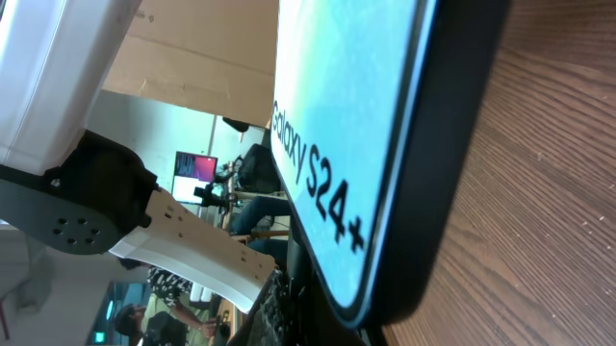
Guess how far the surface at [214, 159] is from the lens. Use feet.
7.5
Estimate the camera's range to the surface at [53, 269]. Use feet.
11.3
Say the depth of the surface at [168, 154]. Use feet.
10.2
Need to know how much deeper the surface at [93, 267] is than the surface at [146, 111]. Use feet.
2.1
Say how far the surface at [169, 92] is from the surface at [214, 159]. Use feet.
5.1
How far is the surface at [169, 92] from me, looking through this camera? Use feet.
2.5
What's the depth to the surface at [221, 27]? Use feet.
2.4
